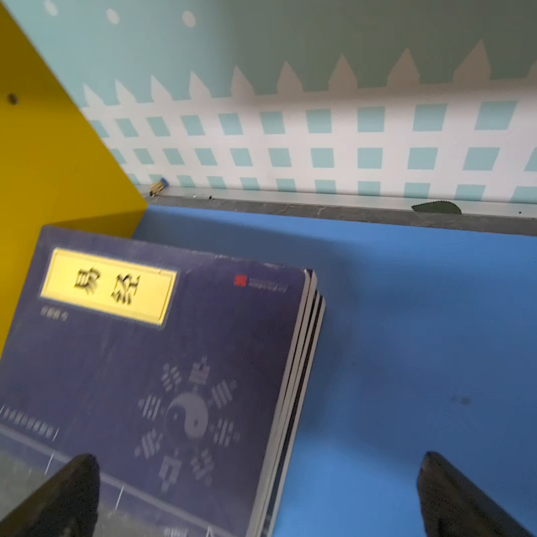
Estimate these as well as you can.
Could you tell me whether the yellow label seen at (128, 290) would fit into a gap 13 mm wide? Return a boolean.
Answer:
false
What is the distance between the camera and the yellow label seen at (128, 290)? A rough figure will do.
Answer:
That's 206 mm.
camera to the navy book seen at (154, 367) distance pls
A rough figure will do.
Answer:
Estimated at 187 mm.
